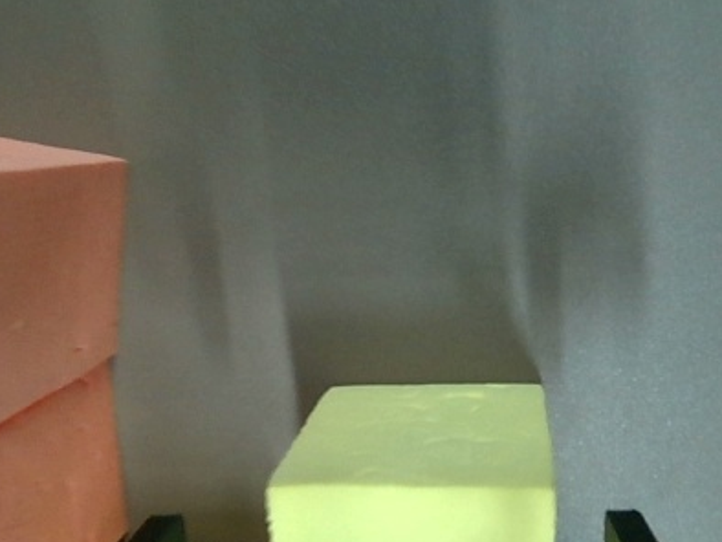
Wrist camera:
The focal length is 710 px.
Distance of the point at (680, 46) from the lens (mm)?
173
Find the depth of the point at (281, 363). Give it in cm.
21.3
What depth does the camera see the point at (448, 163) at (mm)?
191
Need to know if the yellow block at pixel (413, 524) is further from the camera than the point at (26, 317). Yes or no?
no
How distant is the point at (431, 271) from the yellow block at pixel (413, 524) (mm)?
77
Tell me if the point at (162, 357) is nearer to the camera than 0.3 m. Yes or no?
yes
